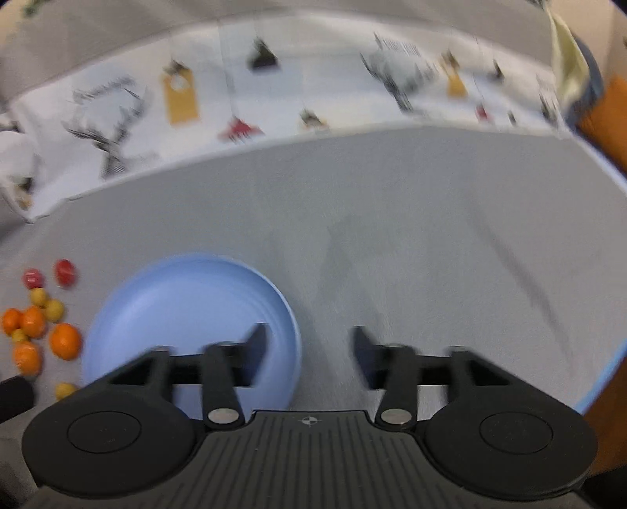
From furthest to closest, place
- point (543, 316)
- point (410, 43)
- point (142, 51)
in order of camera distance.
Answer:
1. point (410, 43)
2. point (142, 51)
3. point (543, 316)

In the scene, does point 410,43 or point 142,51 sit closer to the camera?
point 142,51

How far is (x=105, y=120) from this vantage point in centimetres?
41.0

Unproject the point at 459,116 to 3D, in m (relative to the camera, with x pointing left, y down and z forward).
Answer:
(-0.371, -0.364, 0.596)

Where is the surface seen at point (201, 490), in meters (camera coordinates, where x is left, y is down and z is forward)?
(0.018, 0.038, 0.035)

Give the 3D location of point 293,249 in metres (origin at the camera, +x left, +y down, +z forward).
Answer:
(0.018, -0.014, 0.318)

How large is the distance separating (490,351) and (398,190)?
0.842ft

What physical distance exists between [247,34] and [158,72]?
7.09 inches

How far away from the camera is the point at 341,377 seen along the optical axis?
221mm

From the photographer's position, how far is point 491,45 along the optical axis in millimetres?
500

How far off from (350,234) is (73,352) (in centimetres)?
33.2

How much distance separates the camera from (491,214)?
0.38 meters

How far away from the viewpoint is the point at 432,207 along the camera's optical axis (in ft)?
1.24

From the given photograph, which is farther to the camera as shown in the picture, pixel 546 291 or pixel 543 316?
pixel 546 291

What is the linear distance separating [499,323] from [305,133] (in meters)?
0.47

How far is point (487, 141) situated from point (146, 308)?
766mm

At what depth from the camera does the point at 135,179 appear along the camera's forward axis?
1.373 feet

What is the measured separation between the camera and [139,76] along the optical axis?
39.7 centimetres

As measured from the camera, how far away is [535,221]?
0.38m

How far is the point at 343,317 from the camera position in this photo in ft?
0.85

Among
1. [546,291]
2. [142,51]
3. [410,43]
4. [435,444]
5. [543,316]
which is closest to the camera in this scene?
[435,444]

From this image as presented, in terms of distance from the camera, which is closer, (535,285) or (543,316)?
(543,316)

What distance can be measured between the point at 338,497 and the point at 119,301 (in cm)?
27.5
